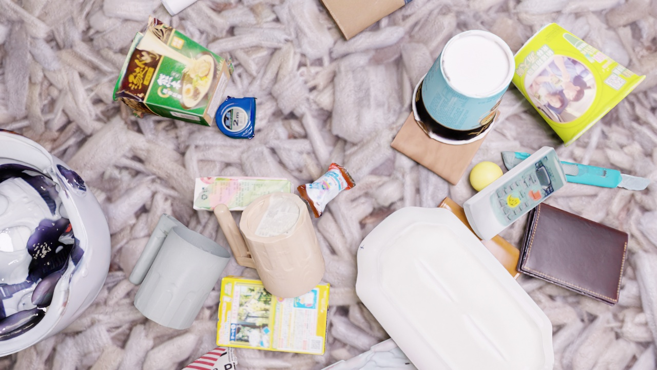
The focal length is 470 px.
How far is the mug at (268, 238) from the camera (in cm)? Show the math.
Edges: (262, 195), (294, 297)
Actual span: about 12.9 cm
Span in pixels = sqrt((294 - 262)^2 + (297 - 195)^2) = 107 px
Distance = focal length * actual span / span in pixels = 470 * 12.9 / 107 = 56.7 cm
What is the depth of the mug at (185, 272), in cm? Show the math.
Edges: (198, 233), (149, 319)
Actual span: about 12.7 cm
Span in pixels = sqrt((198 - 149)^2 + (319 - 233)^2) = 99 px
Distance = focal length * actual span / span in pixels = 470 * 12.7 / 99 = 60.3 cm
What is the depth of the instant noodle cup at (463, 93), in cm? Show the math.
Edges: (501, 39), (431, 138)
Actual span: about 14.3 cm
Span in pixels = sqrt((501 - 431)^2 + (138 - 39)^2) = 121 px
Distance = focal length * actual span / span in pixels = 470 * 14.3 / 121 = 55.5 cm
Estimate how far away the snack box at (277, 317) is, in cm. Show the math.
Edges: (218, 310), (326, 319)
Actual span: about 14.0 cm
Span in pixels = sqrt((326 - 218)^2 + (319 - 310)^2) = 108 px
Distance = focal length * actual span / span in pixels = 470 * 14.0 / 108 = 60.9 cm
